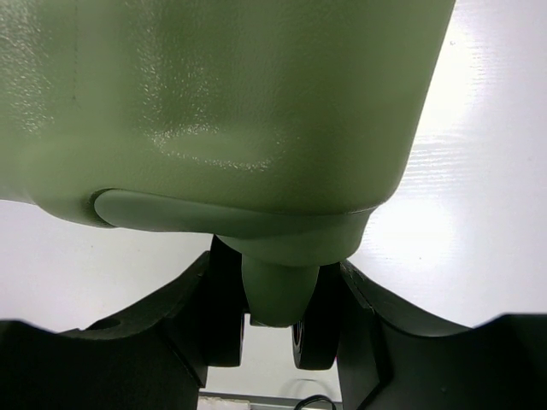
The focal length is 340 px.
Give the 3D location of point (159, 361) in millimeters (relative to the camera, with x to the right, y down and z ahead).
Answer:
(-24, 30, 67)

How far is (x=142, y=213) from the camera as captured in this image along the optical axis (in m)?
0.078

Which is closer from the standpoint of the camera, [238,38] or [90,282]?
[238,38]

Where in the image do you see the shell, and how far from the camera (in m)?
(214, 102), 0.069 m

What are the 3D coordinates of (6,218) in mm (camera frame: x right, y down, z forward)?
(-304, 10, 370)

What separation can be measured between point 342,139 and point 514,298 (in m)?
0.336

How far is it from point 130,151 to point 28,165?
0.086ft

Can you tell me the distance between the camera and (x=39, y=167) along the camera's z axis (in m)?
0.077

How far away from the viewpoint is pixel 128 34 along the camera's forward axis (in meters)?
0.065

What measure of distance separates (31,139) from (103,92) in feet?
0.073

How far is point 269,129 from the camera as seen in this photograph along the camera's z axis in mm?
70

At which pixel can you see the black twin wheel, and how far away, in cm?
(316, 325), 11.0 cm

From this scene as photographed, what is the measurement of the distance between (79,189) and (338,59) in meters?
0.063

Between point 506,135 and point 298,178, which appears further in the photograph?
point 506,135

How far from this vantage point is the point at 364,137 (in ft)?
0.236

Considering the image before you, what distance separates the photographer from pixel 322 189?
74mm

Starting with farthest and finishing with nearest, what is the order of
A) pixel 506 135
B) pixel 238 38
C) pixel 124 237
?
pixel 124 237, pixel 506 135, pixel 238 38

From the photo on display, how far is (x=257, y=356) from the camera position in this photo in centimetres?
38.6

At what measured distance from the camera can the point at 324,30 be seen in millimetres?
62
